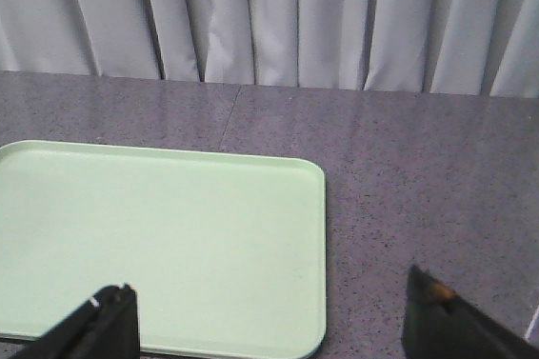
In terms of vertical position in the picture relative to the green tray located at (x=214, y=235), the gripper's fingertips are further down.
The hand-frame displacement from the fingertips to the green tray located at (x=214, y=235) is 0.047 m left, 0.127 m down and 0.300 m forward.
